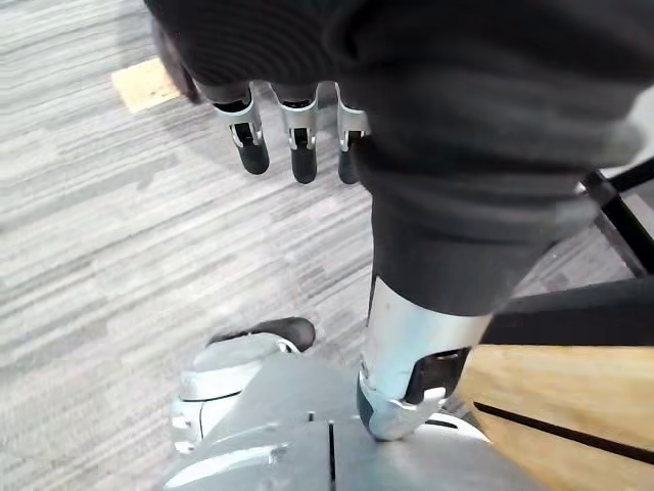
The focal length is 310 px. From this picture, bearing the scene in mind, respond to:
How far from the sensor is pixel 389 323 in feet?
0.259

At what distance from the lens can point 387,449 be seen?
0.365 ft

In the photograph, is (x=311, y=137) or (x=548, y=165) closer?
(x=548, y=165)

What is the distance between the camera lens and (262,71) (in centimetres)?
7.9

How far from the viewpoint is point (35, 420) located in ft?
1.630

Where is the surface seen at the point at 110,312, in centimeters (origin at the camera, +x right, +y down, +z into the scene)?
(-40.5, 10.3, 55.8)

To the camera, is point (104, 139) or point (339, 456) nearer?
point (339, 456)

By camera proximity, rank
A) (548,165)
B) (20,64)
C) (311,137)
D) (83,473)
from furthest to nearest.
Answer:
(20,64), (83,473), (311,137), (548,165)

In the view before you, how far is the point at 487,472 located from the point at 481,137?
4.17 inches

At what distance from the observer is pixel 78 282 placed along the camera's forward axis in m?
0.565

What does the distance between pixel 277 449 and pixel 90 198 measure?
0.695 meters

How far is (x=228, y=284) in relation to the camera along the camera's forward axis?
0.604m

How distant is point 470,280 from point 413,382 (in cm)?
3.6

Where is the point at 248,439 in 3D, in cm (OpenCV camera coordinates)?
(-3.8, 8.1, 13.7)

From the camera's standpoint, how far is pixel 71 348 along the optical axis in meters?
0.534

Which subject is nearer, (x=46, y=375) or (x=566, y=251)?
(x=46, y=375)

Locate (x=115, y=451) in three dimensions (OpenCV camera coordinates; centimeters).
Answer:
(-35.8, 32.0, 50.3)

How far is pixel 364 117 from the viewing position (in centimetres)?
13.5

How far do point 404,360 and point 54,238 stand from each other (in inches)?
29.13

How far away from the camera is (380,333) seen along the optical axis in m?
0.084

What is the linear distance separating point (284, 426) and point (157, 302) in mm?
528

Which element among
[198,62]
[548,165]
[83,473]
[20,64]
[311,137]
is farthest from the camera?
[20,64]

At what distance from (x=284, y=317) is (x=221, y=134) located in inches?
16.93
